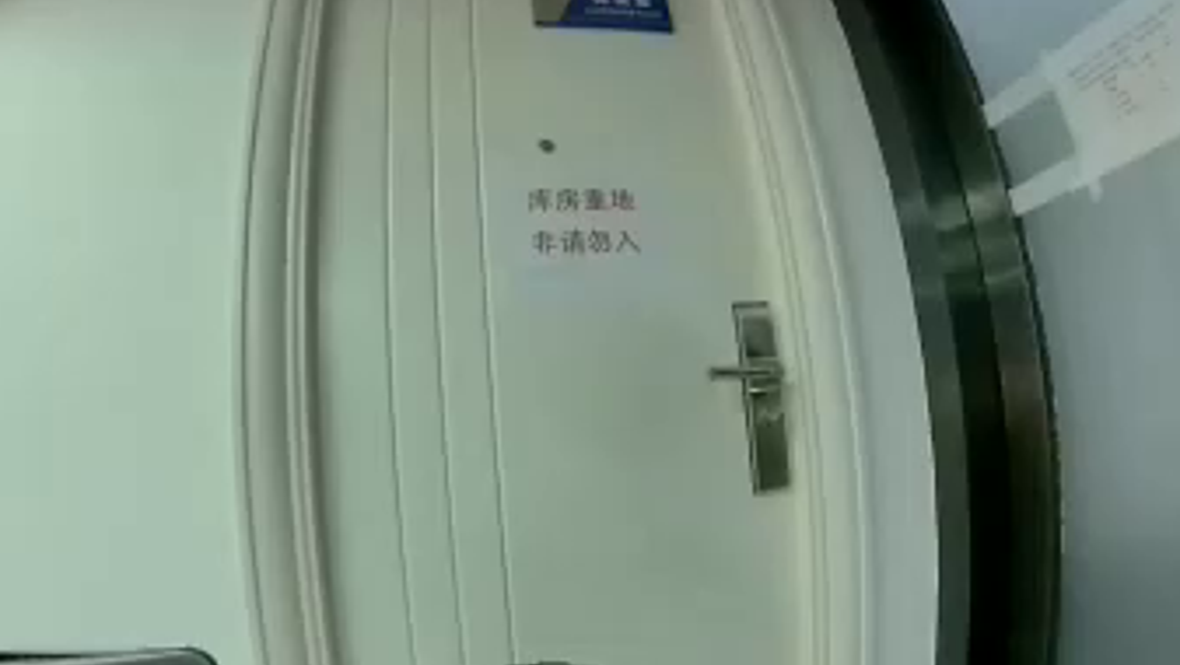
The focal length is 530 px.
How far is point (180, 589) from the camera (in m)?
0.718
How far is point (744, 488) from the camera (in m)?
0.866
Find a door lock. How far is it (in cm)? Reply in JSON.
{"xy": [758, 411], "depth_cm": 87.2}
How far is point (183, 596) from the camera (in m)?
0.718
